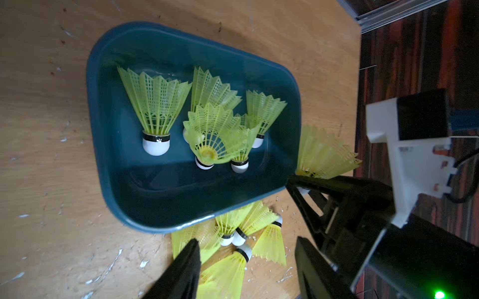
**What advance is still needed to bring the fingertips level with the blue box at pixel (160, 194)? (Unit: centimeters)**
Estimated 9.5 cm.

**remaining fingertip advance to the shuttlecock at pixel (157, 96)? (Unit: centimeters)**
9.4 cm in the pointing direction.

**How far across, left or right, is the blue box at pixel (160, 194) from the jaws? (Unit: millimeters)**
About 99 mm to the left.

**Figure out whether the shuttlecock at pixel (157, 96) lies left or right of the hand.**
Left for the shuttlecock at pixel (157, 96).

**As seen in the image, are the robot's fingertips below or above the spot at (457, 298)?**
The robot's fingertips appear above the spot at (457, 298) in the image.

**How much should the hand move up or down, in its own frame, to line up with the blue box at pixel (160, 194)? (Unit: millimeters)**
It's 47 mm down in the gripper's frame.

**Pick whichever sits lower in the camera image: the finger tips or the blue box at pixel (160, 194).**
The finger tips are lower in the camera image.

